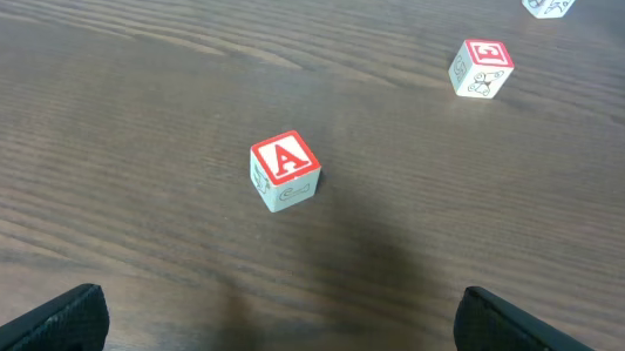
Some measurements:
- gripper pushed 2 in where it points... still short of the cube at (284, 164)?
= Yes
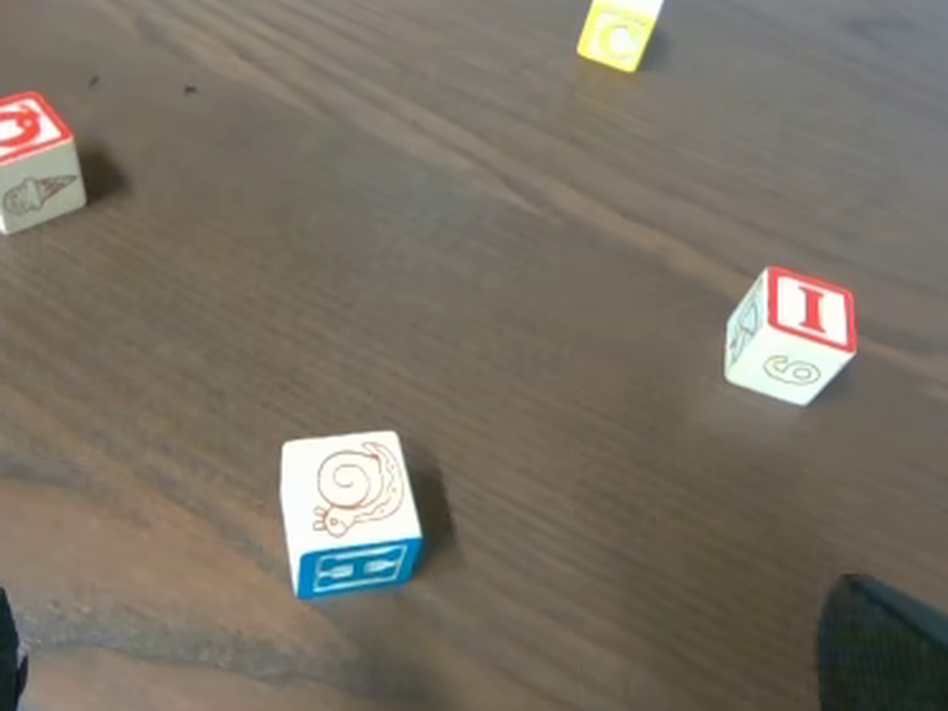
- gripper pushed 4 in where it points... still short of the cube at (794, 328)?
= Yes
